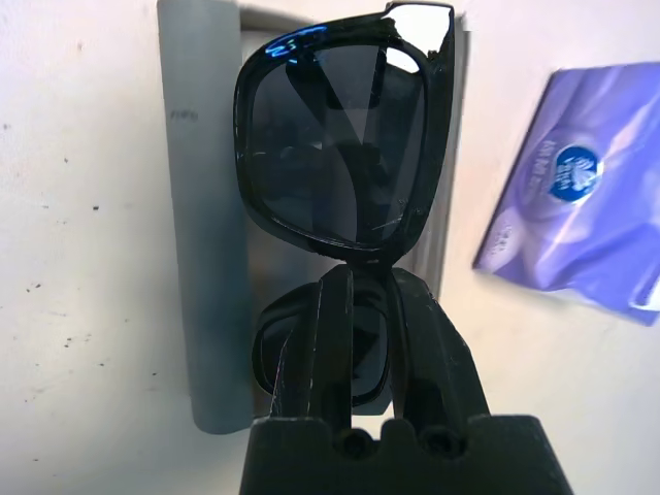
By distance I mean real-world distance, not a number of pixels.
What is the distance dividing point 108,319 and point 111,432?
0.161 feet

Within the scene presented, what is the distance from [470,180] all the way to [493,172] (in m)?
0.017

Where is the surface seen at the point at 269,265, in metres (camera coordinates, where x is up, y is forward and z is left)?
(-0.008, 0.169, 0.024)

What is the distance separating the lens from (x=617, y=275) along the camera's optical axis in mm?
192

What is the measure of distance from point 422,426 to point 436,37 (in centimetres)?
8.1

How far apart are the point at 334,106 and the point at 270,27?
0.211 ft

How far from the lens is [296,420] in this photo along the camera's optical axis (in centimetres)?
6.3

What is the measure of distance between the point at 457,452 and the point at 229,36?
116 millimetres

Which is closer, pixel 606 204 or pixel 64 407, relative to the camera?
pixel 64 407

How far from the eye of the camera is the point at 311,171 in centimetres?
10.6

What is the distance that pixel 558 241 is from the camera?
0.633ft

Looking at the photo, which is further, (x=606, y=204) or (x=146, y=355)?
(x=606, y=204)

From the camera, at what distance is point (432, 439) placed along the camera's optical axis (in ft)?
0.205

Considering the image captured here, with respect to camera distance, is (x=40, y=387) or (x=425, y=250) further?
(x=425, y=250)

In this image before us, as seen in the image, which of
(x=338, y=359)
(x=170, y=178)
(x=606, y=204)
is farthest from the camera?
(x=606, y=204)

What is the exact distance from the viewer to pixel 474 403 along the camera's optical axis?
0.071 m

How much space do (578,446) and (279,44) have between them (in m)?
0.455

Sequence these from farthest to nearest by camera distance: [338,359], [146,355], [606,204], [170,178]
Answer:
[606,204] → [146,355] → [170,178] → [338,359]

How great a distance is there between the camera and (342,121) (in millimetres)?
101

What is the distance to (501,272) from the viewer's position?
0.214 metres

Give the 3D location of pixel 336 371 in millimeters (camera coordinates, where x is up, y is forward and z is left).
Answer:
(-24, 79, -2)

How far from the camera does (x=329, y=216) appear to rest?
0.356 ft

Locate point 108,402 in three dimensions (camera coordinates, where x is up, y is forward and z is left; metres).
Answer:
(-0.060, 0.153, 0.083)
